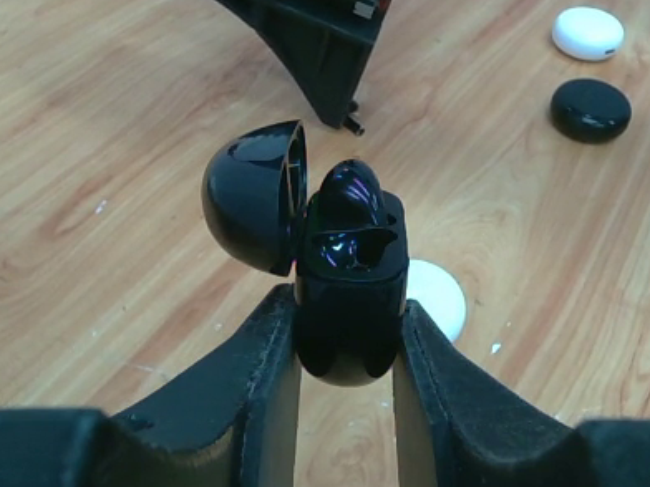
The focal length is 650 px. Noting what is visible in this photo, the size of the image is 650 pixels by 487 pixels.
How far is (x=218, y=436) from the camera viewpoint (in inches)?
2.70

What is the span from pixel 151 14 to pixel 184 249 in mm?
230

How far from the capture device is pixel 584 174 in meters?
0.38

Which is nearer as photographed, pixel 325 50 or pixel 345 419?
pixel 345 419

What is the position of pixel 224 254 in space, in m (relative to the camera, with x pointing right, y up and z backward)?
(-0.051, -0.005, -0.333)

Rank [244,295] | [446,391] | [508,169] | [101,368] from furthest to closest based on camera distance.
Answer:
[508,169] > [244,295] > [101,368] > [446,391]

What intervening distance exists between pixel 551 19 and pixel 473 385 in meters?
0.47

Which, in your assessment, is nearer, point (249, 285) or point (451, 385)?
point (451, 385)

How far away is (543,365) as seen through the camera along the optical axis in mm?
295

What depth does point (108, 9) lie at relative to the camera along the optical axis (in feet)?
1.57

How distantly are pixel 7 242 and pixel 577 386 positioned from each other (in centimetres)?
28.8

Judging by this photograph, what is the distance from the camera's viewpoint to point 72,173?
369 millimetres

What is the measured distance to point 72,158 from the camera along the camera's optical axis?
37.6 centimetres

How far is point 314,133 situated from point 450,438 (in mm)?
337

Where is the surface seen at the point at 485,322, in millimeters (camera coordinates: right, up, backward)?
(77, -38, -309)

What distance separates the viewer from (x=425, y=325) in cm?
11.9

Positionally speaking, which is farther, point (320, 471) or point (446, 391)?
point (320, 471)

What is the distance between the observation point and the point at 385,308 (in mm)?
113

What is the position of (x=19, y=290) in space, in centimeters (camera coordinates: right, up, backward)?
(-14.7, -2.3, -31.7)

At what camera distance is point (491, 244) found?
1.116ft

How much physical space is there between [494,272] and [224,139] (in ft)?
0.58

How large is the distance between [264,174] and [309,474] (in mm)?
184

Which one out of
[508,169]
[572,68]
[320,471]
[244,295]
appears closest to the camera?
[320,471]
